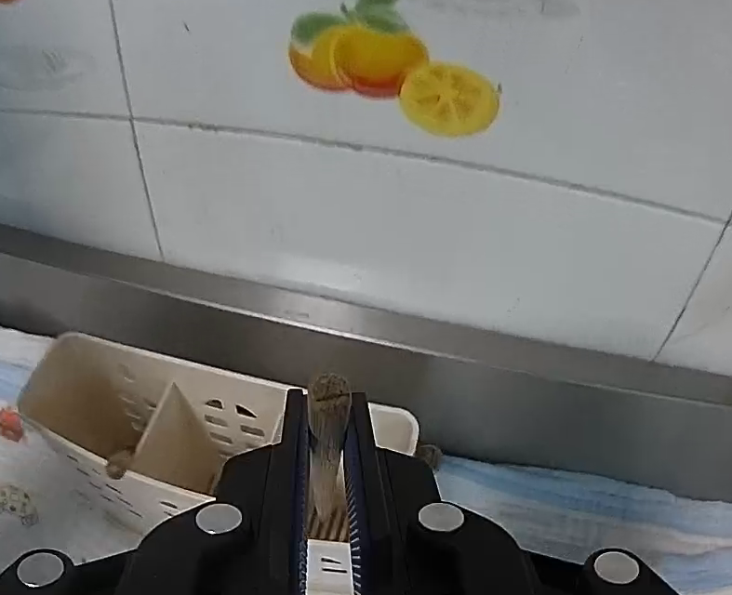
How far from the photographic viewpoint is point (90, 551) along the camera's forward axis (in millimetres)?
333

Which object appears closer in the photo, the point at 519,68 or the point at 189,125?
the point at 519,68

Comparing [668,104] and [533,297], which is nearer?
[668,104]

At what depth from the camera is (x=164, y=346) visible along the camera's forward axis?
1.300ft

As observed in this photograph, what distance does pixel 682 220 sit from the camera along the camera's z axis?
26.0cm

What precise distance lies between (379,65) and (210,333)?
0.696 ft

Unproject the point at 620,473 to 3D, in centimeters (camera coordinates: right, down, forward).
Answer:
(18.8, 13.0, 37.8)

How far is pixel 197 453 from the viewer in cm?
31.8

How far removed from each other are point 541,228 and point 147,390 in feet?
0.764

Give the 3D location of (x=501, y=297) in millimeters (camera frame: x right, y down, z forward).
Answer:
(79, 0, 327)

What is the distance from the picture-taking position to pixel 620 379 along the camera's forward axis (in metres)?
0.324

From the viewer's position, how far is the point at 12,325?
1.461ft

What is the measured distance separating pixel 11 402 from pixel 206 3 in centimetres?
36.0

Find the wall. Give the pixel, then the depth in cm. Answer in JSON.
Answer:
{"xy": [413, 209], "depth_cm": 29.9}

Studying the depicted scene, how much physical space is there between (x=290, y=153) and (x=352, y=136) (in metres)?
0.037

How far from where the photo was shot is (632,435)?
347mm

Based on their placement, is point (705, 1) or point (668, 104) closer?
point (705, 1)

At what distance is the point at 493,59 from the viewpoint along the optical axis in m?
0.231
